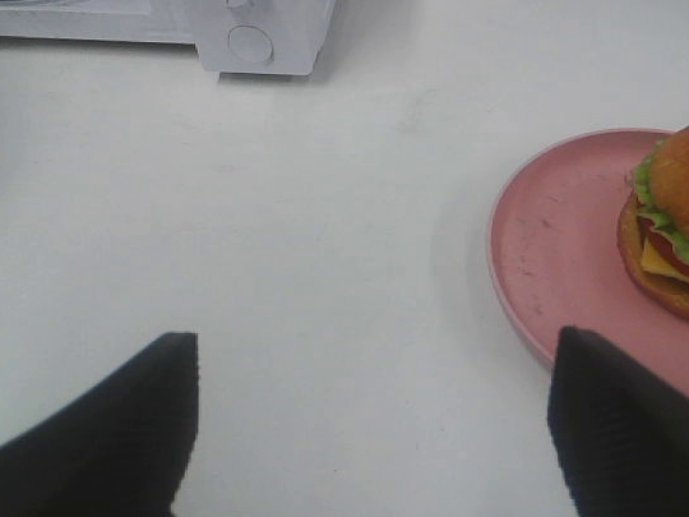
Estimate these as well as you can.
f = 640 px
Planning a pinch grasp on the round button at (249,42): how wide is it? Around 3.3 cm across.
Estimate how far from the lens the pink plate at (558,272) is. Estimated at 40.5 cm.
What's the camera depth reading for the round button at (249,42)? The depth is 48.3 cm.
